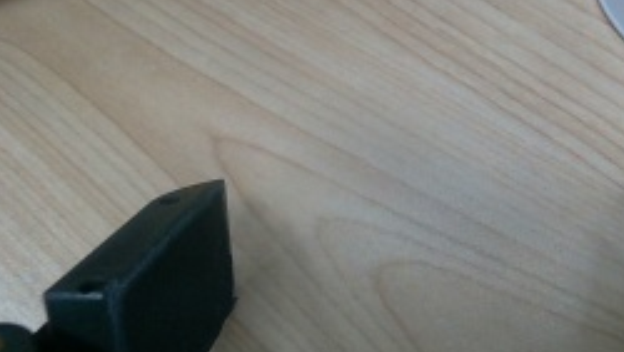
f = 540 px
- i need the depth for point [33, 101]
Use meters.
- 0.134 meters.
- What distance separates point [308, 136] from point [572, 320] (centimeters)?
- 6.5 centimeters.
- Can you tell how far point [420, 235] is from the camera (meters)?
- 0.105 meters.
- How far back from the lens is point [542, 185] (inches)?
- 4.2 inches.
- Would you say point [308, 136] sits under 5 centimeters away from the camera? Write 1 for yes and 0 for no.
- 0
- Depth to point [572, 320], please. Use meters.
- 0.092 meters.
